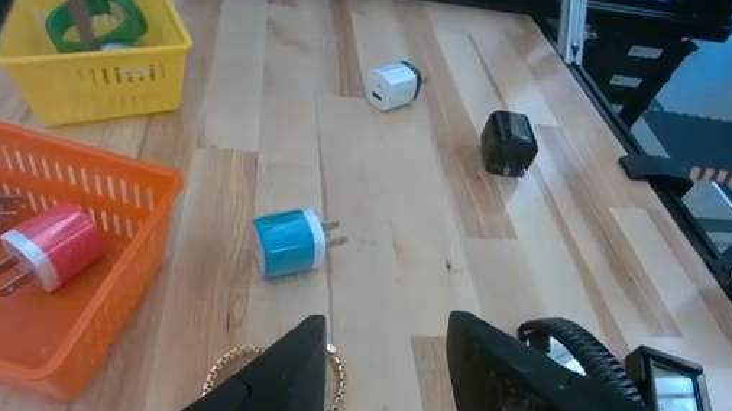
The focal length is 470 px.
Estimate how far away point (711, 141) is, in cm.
209.9
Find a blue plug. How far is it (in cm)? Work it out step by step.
Position in the image: (292, 243)
Endpoints: (292, 210), (305, 269)
Span in pixels = sqrt((305 - 292)^2 + (269 - 210)^2) = 60 px
Real span: about 3.4 cm
Depth = focal length * real span / span in pixels = 470 * 3.4 / 60 = 26.6 cm
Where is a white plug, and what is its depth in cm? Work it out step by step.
Position in the image: (395, 80)
Endpoints: (367, 94), (422, 76)
Span in pixels = sqrt((422 - 367)^2 + (94 - 76)^2) = 58 px
Real span: about 4.7 cm
Depth = focal length * real span / span in pixels = 470 * 4.7 / 58 = 38.1 cm
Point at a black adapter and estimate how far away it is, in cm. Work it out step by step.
Position in the image: (508, 138)
Endpoints: (509, 112), (509, 175)
Span in pixels = 175 - 112 = 63 px
Real span: about 4.8 cm
Depth = focal length * real span / span in pixels = 470 * 4.8 / 63 = 35.8 cm
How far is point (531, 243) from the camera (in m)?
0.319
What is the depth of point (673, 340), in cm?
28.5
